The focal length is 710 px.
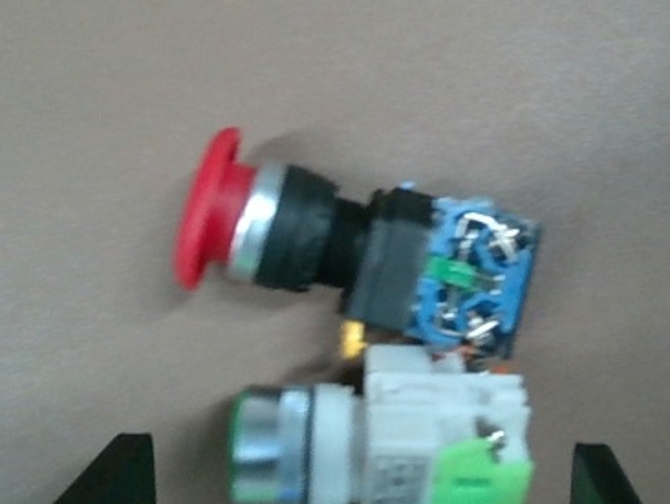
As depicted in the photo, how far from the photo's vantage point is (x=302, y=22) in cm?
18.8

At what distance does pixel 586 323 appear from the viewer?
183mm

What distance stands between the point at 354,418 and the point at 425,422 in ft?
0.052

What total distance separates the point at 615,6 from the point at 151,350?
15.5 centimetres

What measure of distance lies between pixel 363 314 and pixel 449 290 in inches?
0.79

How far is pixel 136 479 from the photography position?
149 mm

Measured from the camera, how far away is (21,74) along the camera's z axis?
0.187 m

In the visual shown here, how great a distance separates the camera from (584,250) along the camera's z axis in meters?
0.184

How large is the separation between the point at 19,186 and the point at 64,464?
0.069 metres

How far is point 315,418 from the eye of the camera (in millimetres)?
151

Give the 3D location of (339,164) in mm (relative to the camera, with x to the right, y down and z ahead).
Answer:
(1, -23, 186)

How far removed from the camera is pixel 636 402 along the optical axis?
18.2cm

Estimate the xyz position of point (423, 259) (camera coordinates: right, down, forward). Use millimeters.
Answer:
(20, 2, 155)

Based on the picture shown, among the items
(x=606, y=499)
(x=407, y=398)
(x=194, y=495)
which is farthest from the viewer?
(x=194, y=495)

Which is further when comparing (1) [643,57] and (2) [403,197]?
(1) [643,57]

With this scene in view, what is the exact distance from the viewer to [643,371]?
0.182 m

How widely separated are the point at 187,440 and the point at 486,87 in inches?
4.68

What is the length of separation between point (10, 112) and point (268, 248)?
0.082m

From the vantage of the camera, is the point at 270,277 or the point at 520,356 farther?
the point at 520,356

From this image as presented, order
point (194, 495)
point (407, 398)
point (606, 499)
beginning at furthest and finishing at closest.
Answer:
point (194, 495)
point (407, 398)
point (606, 499)

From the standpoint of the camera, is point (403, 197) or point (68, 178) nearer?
point (403, 197)

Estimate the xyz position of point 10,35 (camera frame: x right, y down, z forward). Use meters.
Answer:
(-0.083, -0.055, 0.187)

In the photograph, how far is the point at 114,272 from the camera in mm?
184
